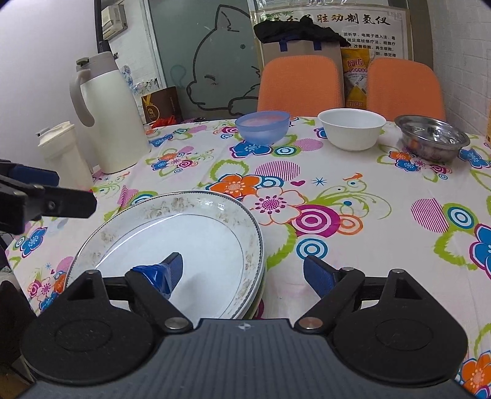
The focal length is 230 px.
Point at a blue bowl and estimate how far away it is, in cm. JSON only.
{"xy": [264, 128], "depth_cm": 36.1}
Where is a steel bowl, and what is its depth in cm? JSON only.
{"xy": [433, 147], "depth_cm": 25.1}
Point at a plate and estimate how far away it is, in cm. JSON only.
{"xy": [217, 237], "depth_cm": 19.1}
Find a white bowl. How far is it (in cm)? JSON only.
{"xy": [352, 129], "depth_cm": 29.4}
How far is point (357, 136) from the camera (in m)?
0.30
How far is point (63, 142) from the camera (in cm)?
30.7
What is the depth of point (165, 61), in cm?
151.6
